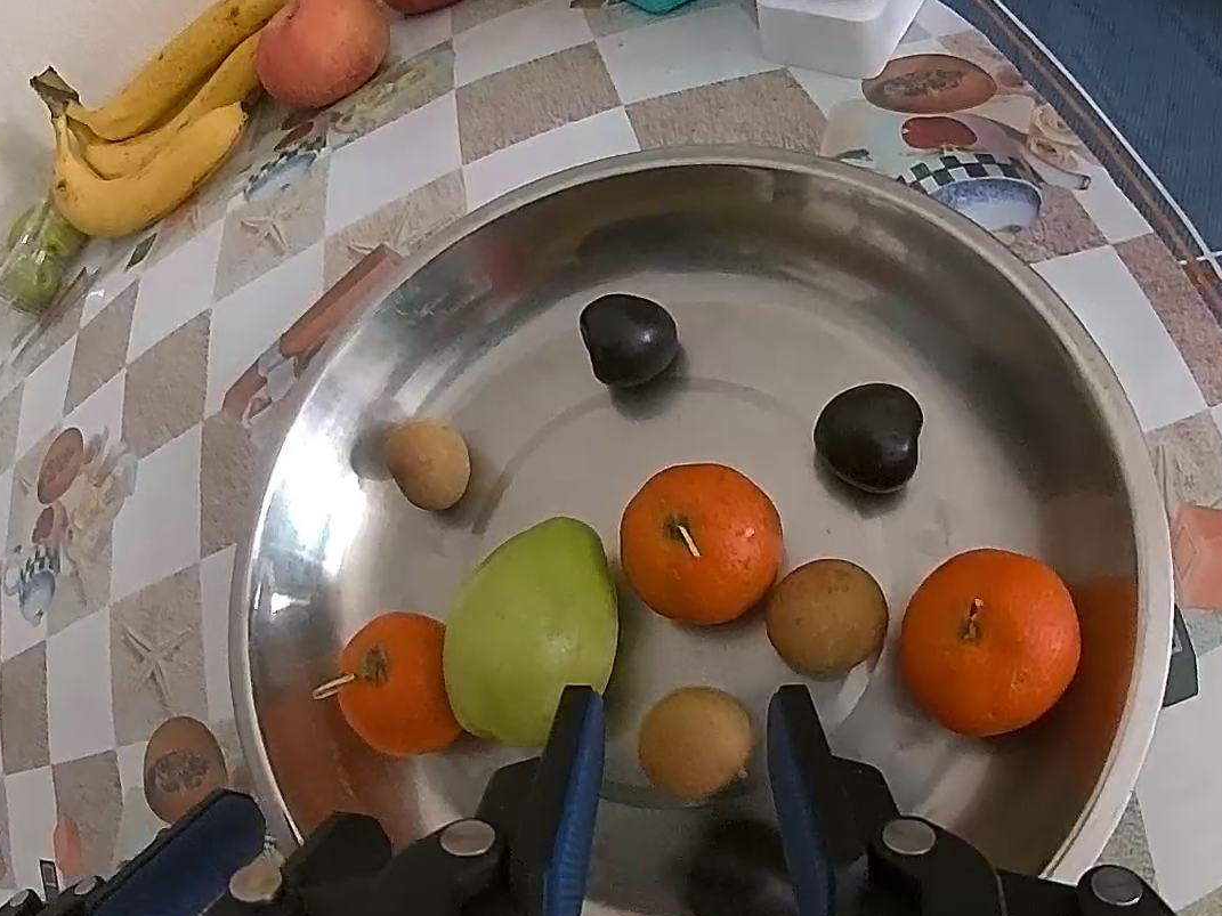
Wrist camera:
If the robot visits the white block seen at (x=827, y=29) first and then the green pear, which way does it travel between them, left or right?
left
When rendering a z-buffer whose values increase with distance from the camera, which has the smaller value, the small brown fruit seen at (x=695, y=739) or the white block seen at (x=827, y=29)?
the small brown fruit
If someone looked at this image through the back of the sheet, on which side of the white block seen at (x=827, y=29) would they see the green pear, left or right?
right
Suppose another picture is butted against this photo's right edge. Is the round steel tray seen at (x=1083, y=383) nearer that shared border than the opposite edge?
yes
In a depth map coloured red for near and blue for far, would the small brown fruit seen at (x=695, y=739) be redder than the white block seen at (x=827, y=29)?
yes
